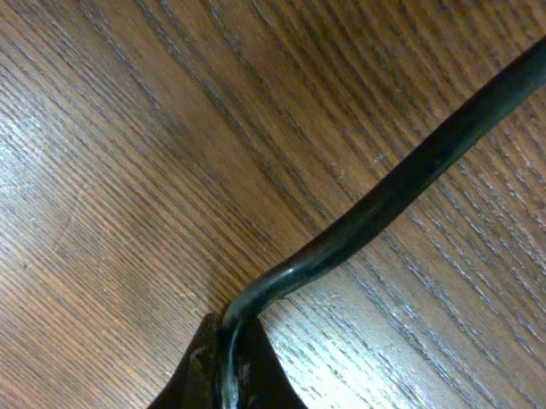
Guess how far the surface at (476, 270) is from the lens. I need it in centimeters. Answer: 8.8
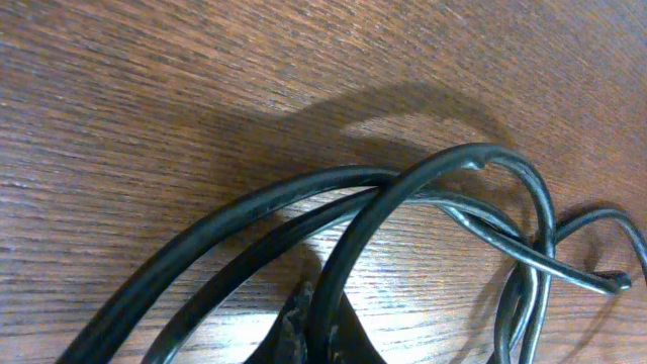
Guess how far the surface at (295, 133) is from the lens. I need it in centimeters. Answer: 8.2
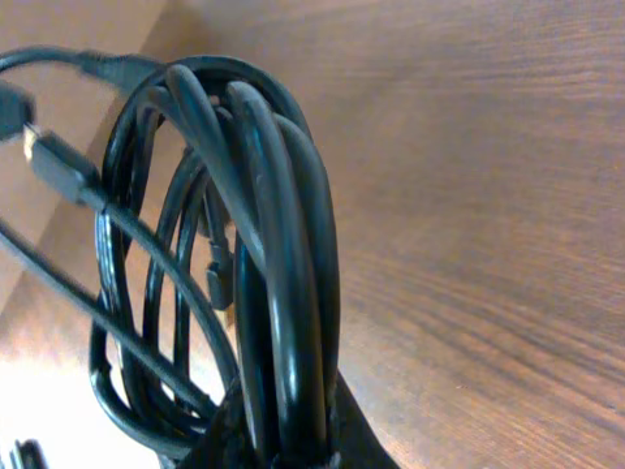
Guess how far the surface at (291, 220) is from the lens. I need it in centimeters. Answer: 7.3
